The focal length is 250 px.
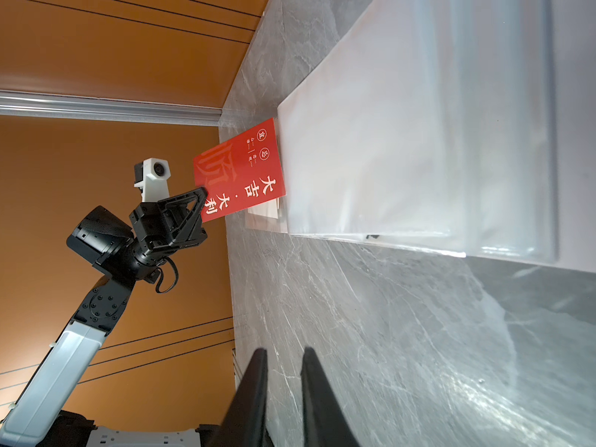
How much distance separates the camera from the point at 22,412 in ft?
1.105

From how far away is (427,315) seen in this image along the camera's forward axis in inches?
6.71

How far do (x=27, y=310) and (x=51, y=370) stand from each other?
16.45 inches

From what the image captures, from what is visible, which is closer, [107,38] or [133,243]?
[133,243]

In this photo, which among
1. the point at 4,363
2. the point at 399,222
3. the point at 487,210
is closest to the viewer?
the point at 487,210

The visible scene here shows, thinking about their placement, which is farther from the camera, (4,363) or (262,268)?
(4,363)

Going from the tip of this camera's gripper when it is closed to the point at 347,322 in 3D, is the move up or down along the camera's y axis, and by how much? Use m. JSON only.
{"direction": "down", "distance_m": 0.041}

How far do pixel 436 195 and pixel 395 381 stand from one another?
0.459 ft

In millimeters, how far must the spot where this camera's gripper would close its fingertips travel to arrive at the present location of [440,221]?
109

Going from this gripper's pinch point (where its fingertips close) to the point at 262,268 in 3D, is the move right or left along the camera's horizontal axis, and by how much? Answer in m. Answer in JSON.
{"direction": "left", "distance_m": 0.065}

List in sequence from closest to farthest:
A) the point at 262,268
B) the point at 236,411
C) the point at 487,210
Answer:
the point at 236,411 → the point at 487,210 → the point at 262,268

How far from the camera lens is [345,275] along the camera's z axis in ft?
0.806

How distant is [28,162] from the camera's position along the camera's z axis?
1.944ft

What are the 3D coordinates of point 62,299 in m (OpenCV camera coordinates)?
(-0.630, 0.189, 0.632)

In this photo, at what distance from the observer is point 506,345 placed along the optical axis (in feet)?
0.436

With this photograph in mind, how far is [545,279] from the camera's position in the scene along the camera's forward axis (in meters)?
0.117

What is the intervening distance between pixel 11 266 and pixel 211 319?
0.523m

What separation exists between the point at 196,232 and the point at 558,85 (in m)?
0.378

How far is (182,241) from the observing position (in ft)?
1.189

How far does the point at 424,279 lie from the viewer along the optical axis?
16.9 cm

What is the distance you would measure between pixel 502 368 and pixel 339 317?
0.461ft

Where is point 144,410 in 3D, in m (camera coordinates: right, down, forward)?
(-0.460, 0.519, 0.728)

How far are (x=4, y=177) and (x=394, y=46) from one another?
35.16 inches

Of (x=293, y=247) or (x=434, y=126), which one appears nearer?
(x=434, y=126)

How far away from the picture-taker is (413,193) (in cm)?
15.5

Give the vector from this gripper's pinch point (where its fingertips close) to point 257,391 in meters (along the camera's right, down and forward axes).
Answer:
(-0.006, -0.004, -0.024)

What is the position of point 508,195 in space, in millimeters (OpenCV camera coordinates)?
(96, -12, 120)
